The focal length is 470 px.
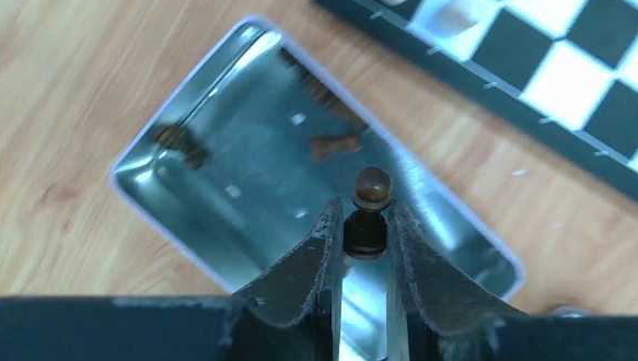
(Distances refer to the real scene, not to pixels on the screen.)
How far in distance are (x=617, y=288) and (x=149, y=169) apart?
0.289 metres

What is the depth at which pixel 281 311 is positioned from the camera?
2.86 inches

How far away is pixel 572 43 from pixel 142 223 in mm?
270

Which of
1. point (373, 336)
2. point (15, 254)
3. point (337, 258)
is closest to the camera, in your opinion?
point (337, 258)

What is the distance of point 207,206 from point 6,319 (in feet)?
0.853

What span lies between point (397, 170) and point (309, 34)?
0.307 ft

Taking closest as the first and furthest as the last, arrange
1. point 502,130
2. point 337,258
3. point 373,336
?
point 337,258
point 502,130
point 373,336

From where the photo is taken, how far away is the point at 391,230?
116mm

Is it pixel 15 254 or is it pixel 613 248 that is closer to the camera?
pixel 613 248

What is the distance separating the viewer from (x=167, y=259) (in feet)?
1.010

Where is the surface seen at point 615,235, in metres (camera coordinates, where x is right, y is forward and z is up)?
(0.178, 0.267, -0.034)

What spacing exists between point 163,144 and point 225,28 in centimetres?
7.5

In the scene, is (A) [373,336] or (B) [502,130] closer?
(B) [502,130]

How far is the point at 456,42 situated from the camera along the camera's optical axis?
0.240 metres

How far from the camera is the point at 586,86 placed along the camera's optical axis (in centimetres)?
23.4

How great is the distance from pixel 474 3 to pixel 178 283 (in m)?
0.241

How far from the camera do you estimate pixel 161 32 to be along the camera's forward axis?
0.281 metres

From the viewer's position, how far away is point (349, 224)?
0.458 feet

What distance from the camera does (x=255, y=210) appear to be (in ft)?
0.958

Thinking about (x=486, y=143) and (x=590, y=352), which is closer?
(x=590, y=352)

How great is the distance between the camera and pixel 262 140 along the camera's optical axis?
283 mm

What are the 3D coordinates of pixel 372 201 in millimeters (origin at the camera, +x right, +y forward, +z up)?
(16, 137, -6)

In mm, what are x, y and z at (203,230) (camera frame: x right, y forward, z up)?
(-65, 281, -28)
